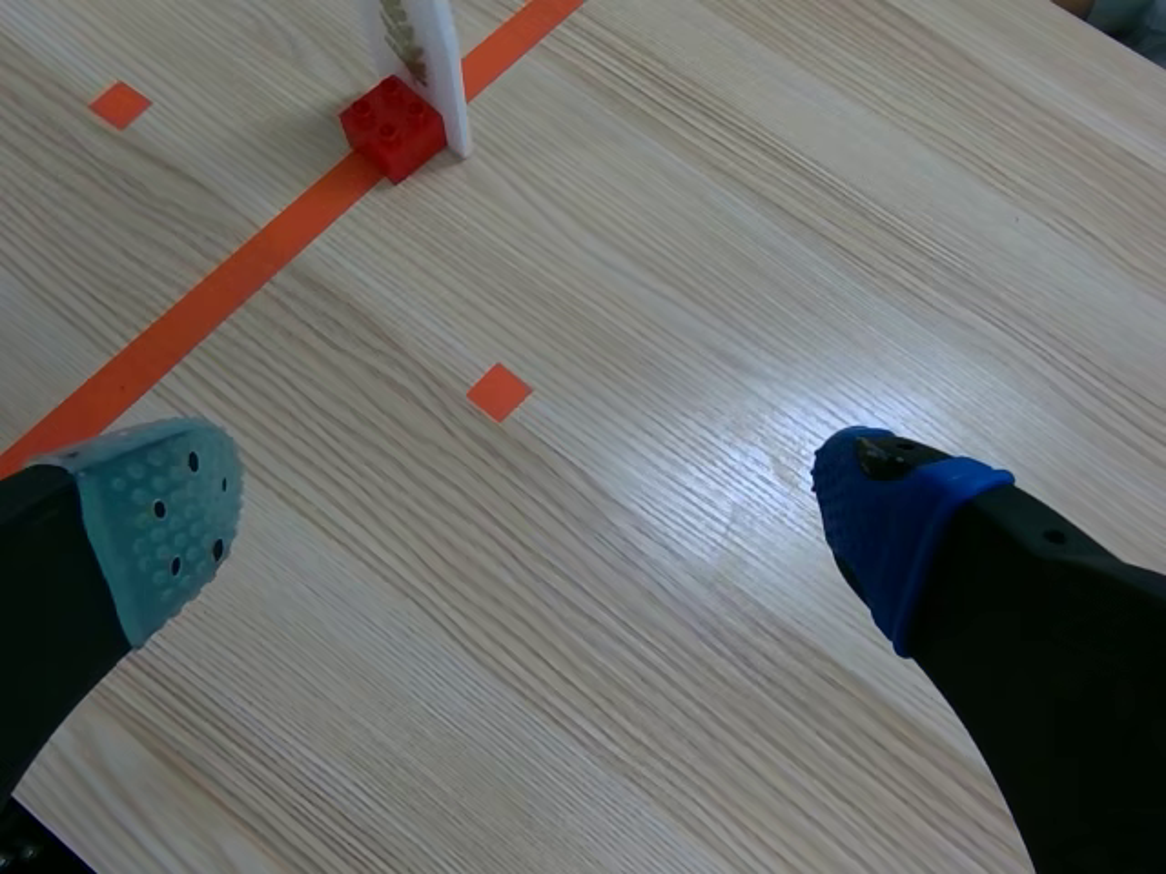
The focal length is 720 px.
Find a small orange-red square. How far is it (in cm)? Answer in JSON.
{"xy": [500, 390], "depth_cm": 30.0}
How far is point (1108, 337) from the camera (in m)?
0.351
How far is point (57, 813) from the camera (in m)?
0.230
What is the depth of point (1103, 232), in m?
0.372
